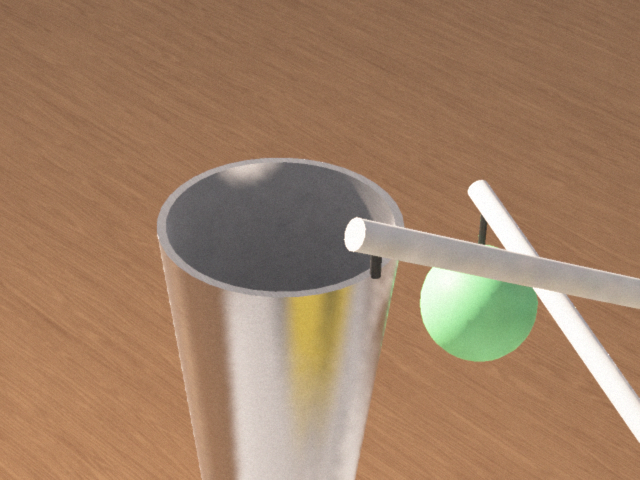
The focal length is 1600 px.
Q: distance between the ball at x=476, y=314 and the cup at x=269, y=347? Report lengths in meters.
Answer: 0.25 metres
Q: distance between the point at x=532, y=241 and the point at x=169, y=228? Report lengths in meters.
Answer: 2.09 metres
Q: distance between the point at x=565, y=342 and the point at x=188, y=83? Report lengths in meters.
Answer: 0.98 metres
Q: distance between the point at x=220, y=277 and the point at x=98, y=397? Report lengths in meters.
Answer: 1.71 metres
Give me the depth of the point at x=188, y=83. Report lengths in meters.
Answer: 3.00 metres
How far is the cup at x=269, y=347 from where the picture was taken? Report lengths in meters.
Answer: 0.52 metres
